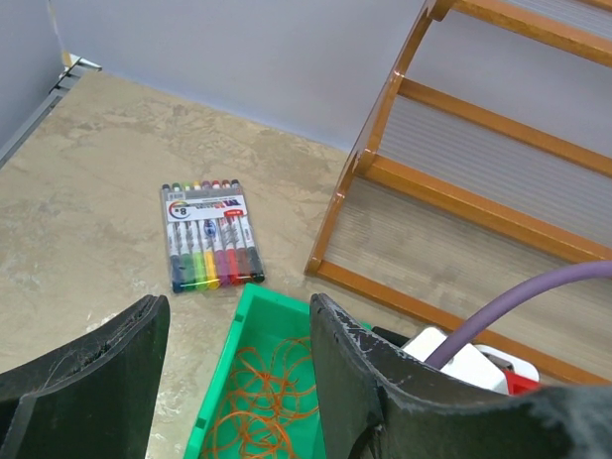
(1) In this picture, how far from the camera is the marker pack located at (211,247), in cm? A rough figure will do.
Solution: ~48 centimetres.
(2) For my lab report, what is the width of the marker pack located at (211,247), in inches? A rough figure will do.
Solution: ~4 inches.
